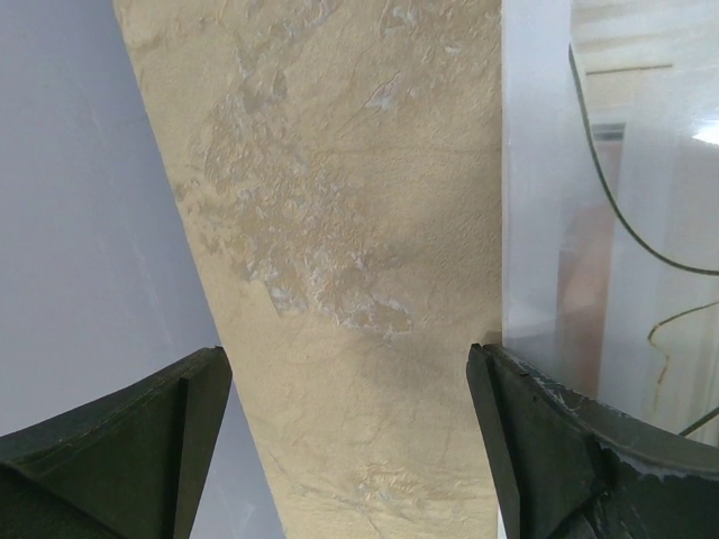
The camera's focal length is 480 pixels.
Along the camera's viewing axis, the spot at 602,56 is 10.6 centimetres out.
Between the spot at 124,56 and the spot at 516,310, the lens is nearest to the spot at 516,310.
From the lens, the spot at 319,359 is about 20.2 centimetres away.
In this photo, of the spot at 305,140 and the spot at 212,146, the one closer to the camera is the spot at 305,140.
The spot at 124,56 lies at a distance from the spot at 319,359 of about 16.7 centimetres.
